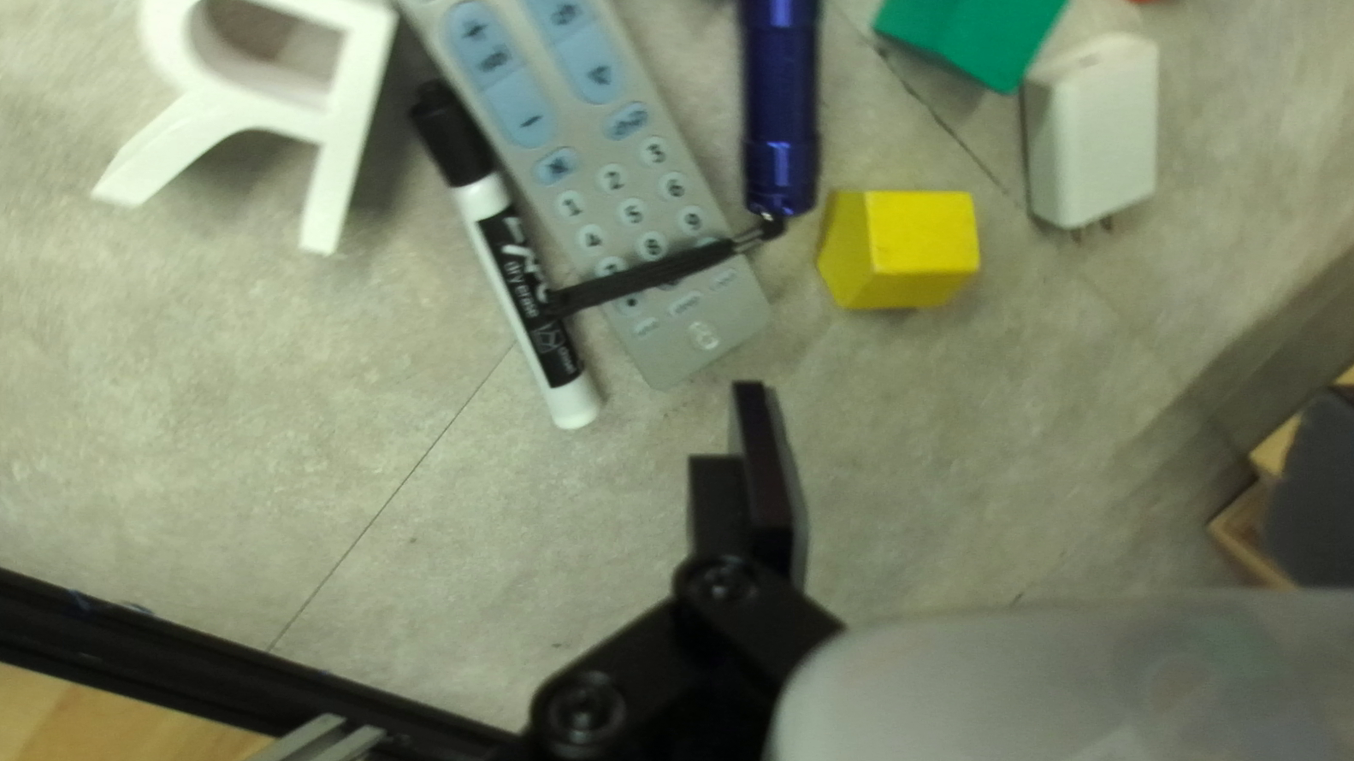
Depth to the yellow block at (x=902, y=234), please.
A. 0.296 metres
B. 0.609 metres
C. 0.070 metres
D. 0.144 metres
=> A
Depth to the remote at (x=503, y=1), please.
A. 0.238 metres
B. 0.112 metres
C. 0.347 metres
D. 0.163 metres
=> A
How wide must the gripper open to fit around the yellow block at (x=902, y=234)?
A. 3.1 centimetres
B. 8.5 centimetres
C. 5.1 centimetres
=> C
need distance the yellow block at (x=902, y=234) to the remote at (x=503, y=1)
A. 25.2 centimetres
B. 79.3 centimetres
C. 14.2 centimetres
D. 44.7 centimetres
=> C
